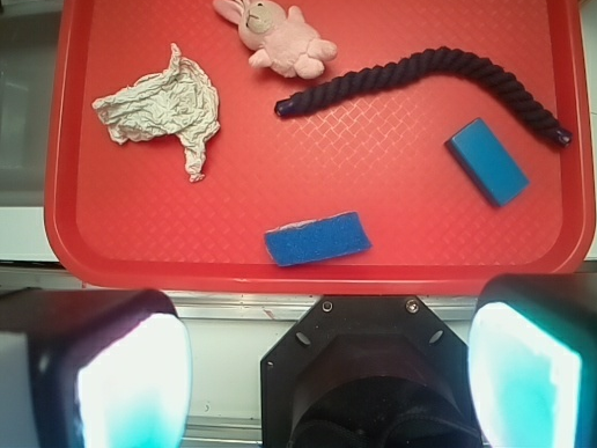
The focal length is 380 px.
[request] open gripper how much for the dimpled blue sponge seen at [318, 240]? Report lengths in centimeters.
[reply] 3.2
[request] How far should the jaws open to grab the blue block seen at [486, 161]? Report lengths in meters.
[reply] 0.037
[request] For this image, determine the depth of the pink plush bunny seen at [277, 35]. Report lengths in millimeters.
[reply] 310
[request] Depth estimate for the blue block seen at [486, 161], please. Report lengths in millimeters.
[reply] 308
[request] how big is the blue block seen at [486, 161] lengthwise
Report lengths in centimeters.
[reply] 7.0
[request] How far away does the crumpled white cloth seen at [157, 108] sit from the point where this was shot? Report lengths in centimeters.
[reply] 31.7
